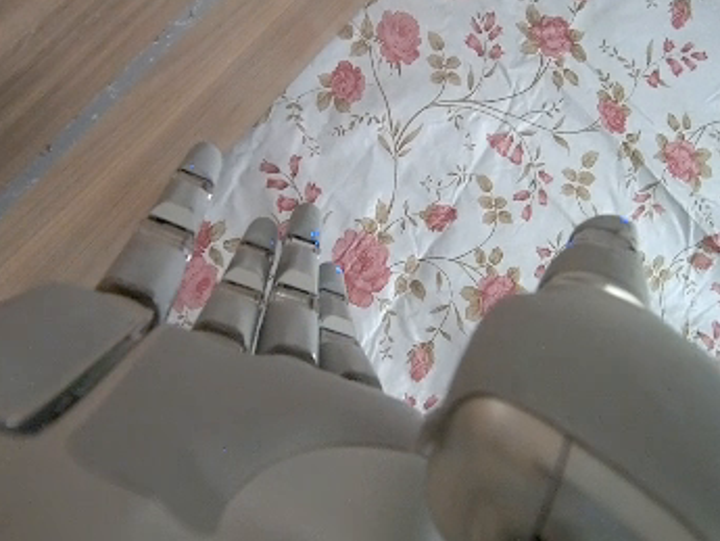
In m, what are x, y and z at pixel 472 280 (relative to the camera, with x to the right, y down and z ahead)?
(0.140, 0.011, 0.593)

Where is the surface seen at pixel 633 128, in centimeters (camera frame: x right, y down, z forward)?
(36.8, -17.9, 64.1)

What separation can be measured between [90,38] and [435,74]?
1.527ft

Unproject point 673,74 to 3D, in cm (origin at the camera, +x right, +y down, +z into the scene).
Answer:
(43.2, -25.3, 65.7)

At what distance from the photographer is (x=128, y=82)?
25.1cm

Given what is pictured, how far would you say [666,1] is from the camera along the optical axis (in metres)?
0.659

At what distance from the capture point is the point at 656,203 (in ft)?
2.136

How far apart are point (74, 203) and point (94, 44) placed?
0.408 ft

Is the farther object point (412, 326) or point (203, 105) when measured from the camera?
point (412, 326)

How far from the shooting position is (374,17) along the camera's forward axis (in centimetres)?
57.5

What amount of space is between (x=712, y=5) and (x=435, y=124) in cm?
44.8

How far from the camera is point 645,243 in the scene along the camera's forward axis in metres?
0.659

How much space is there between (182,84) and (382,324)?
13.58 inches

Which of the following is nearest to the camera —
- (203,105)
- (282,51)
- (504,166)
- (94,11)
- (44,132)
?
(94,11)

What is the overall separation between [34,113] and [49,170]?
4.9 centimetres

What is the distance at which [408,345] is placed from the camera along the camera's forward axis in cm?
57.0

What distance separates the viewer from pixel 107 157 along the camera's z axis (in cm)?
29.1

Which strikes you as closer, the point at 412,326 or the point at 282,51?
the point at 282,51

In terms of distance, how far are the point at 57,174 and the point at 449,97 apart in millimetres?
472

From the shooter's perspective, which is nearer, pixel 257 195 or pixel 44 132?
pixel 44 132

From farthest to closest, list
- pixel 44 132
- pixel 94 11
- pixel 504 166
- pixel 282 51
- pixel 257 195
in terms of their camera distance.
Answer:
pixel 504 166 > pixel 257 195 > pixel 282 51 > pixel 44 132 > pixel 94 11

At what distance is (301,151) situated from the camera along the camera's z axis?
0.551 m

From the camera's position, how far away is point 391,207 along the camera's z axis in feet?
1.898
